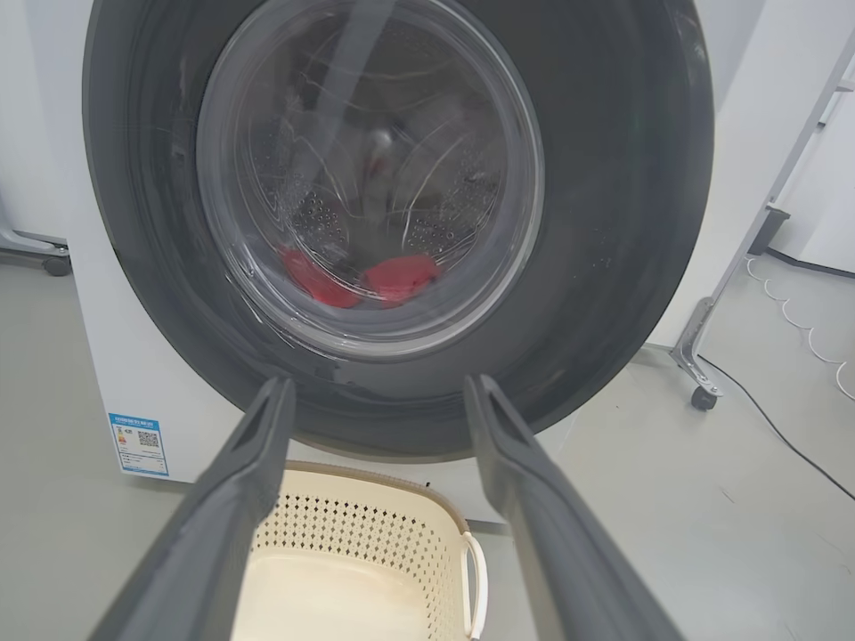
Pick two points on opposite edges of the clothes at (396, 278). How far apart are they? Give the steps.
Physical size ≈ 6.7 cm
Edge pixels: (376, 292), (428, 257)
Apparent size = √((428 - 376)² + (292 - 257)²) = 63 px
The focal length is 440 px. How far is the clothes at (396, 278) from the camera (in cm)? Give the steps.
Depth = focal length · physical size / apparent size = 440 · 6.7 / 63 = 46.8 cm
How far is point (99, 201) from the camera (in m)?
0.371
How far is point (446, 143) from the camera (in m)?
0.392
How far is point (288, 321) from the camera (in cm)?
42.7
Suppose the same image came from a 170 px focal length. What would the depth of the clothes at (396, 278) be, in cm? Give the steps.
Depth = focal length · physical size / apparent size = 170 · 6.7 / 63 = 18.1 cm
